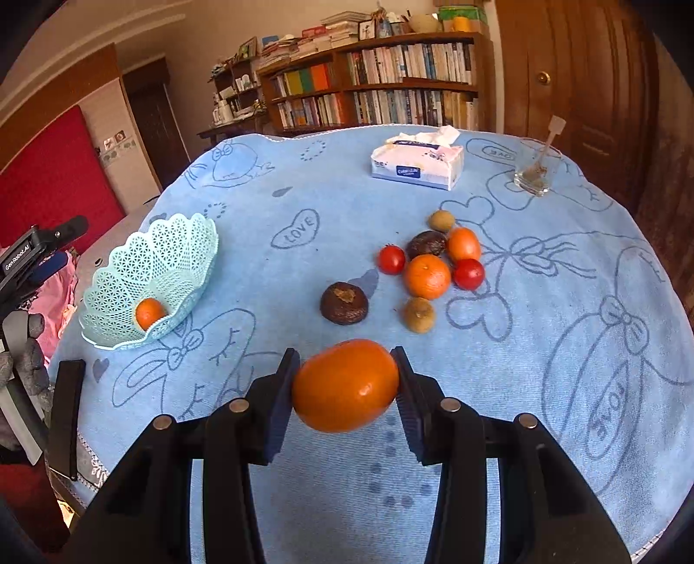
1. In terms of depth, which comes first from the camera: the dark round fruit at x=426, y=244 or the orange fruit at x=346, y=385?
I'd say the orange fruit.
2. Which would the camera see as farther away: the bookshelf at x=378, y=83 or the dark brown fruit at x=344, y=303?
the bookshelf
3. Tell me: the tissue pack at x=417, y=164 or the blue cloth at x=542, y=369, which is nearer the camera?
The blue cloth is in front.
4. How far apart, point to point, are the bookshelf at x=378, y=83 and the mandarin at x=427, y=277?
That's roughly 144.9 centimetres.
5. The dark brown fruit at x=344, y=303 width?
Close to 4.0 centimetres.
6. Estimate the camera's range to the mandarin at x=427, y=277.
It's roughly 21.1 centimetres from the lens.
